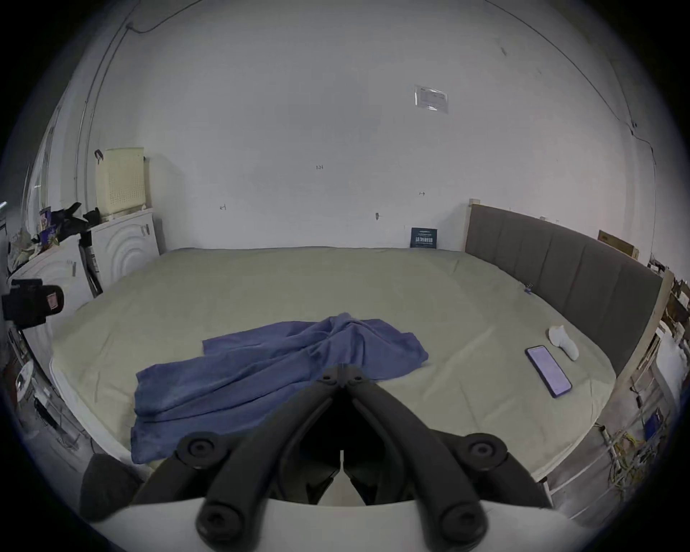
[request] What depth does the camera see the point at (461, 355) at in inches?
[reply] Approx. 15.1 inches.
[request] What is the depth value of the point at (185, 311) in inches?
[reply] Approx. 19.6 inches.
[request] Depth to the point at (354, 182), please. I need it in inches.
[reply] Approx. 42.4 inches.
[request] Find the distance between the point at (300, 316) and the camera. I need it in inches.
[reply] Approx. 20.7 inches.
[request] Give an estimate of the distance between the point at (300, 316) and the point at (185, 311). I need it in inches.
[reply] Approx. 14.6 inches.
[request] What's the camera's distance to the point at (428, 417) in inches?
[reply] Approx. 10.5 inches.
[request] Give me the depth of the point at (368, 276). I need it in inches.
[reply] Approx. 30.3 inches.
